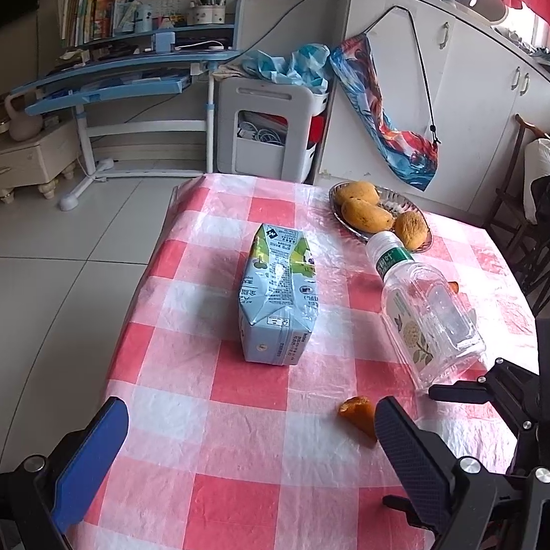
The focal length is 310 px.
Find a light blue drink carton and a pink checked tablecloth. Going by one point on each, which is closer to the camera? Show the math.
Light blue drink carton: pixel (278, 293), depth ≈ 23.3 cm
Pink checked tablecloth: pixel (242, 493), depth ≈ 17.2 cm
Compare the depths: 17.2 < 23.3
Closer: pink checked tablecloth
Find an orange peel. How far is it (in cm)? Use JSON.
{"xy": [358, 413], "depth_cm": 19.8}
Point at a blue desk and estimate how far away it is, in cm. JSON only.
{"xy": [132, 84], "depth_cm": 62.8}
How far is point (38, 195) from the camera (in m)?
1.13
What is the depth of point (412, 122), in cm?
86.4
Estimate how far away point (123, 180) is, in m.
1.20
